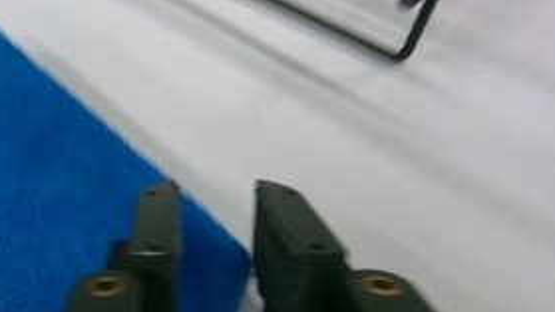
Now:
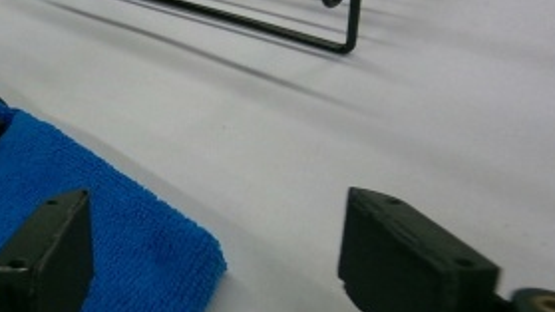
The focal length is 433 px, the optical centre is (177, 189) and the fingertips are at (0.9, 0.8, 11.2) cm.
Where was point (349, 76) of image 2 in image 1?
[397, 88]
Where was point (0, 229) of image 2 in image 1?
out of view
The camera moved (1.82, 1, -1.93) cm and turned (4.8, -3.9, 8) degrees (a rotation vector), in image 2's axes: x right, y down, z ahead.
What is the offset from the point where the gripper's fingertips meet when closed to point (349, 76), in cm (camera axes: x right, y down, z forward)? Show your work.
Match in image 1: (397, 88)
Lens distortion: small
Without the rotation = (397, 88) rotated by (-4.8, 3.9, -8) degrees = (416, 91)
Parallax in x = 416 − 349 = 67 px
Pixels from centre = 416 − 177 = 239 px
Depth = (focal length × move right − pixels from centre × move ahead) / parallax = (433 × 1.82 − 239 × (-1.93)) / 67 = (788.06 − (-461.27)) / 67 = 1249.33 / 67 = 18.6 cm
Right of the camera = (x − centre x) × depth / focal length = (349 − 177) × 18.6 / 433 = 7.4 cm
Down from the camera = (y − centre y) × depth / focal length = (76 − 189) × 18.6 / 433 = -4.9 cm
Offset = (right, down, depth) − fingertips = (7.4, -4.9, 18.6) − (0.9, 0.8, 11.2) = (6.5, -5.7, 7.4) cm
Between the fingers? no
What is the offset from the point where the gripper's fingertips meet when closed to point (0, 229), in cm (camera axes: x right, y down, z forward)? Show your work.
Match in image 1: out of view, so can't triangulate
Estimated depth ≈ 16.6 cm
Right of the camera = (x − centre x) × depth / focal length = (0 − 177) × 16.6 / 433 = -6.8 cm
Down from the camera = (y − centre y) × depth / focal length = (229 − 189) × 16.6 / 433 = 1.5 cm
Offset = (right, down, depth) − fingertips = (-6.8, 1.5, 16.6) − (0.9, 0.8, 11.2) = (-7.7, 0.7, 5.4) cm
Between the fingers? no
